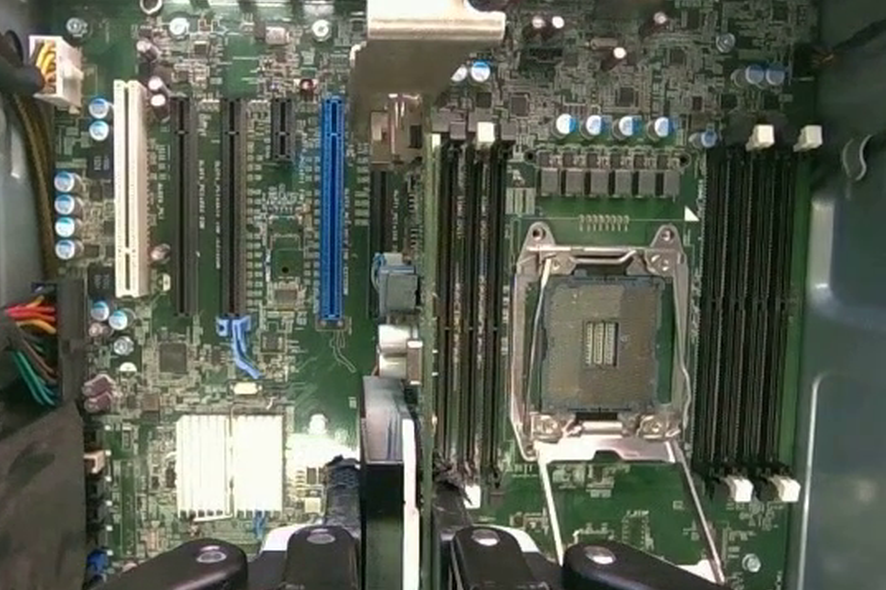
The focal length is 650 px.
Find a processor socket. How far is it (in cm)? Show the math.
Position in the image: (596, 343)
Edges: (599, 246), (599, 434)
Span in pixels = 434 - 246 = 188 px
True span ≈ 8.0 cm
Distance = focal length * true span / span in pixels = 650 * 8.0 / 188 = 27.7 cm
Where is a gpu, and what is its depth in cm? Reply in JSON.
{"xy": [390, 460], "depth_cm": 12.8}
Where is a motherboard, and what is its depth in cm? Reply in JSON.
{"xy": [259, 259], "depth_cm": 27.3}
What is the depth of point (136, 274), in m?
0.260
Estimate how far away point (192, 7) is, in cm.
26.6
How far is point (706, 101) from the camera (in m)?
0.274
